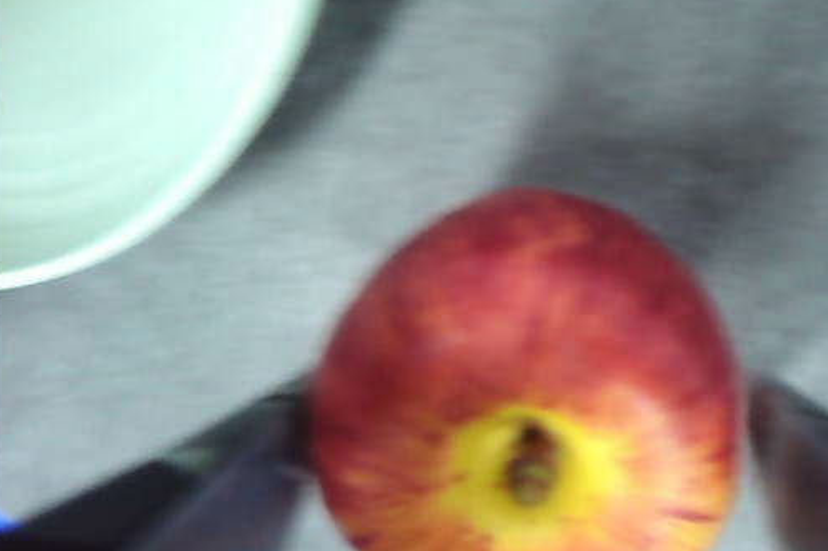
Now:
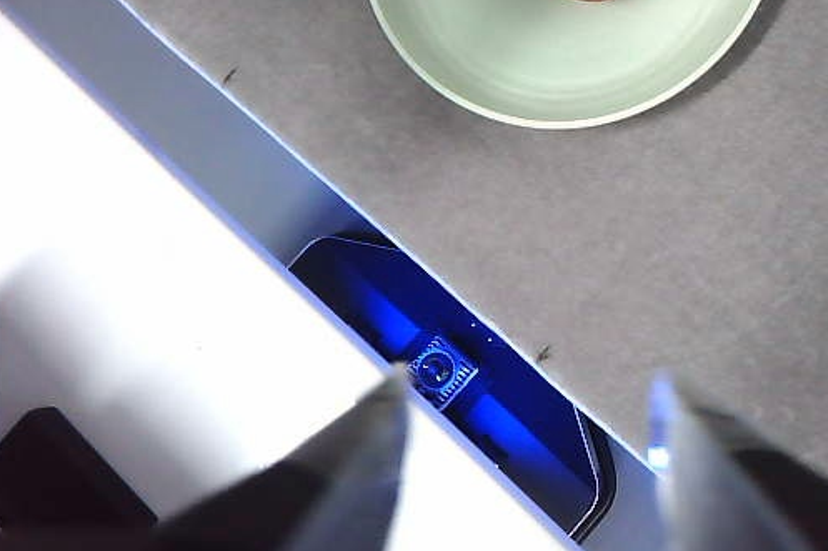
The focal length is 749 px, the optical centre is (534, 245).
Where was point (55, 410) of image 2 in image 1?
out of view
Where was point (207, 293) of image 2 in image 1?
out of view
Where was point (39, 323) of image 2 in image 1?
out of view
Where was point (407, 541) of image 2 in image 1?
out of view
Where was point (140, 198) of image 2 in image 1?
out of view
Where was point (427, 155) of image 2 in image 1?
out of view
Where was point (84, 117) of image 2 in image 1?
out of view
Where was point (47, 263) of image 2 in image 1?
out of view
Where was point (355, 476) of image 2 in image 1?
on the gripper
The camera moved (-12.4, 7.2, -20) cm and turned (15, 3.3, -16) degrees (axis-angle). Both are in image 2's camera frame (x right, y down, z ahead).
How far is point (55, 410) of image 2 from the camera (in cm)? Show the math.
Match in image 1: out of view, so can't triangulate
Depth by eye ≈ 38.6 cm
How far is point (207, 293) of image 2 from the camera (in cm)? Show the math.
Match in image 1: out of view, so can't triangulate
Depth by eye ≈ 38.5 cm
